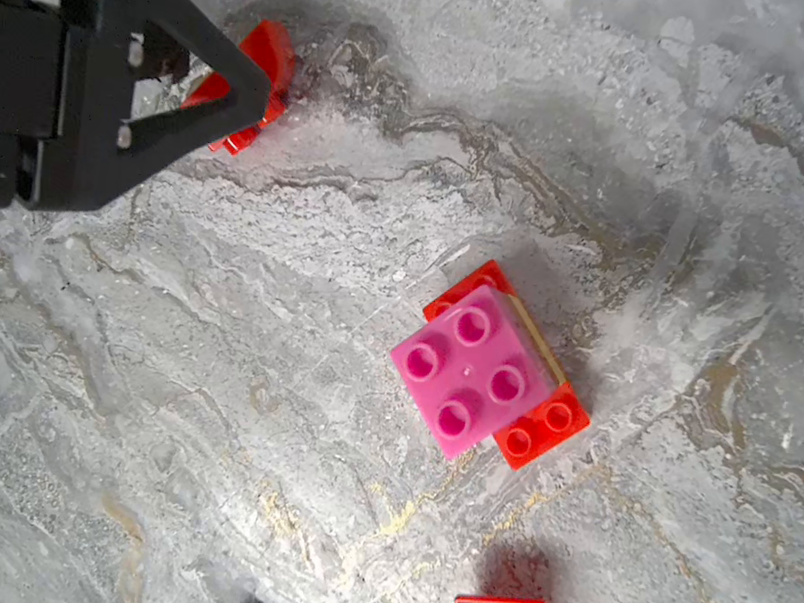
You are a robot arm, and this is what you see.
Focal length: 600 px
**Width across the pink brick, please. (Unit: cm) Roughly is fine.**
3 centimetres

**Camera-to-pink brick range (cm)? Roughly is fine.**
16 centimetres

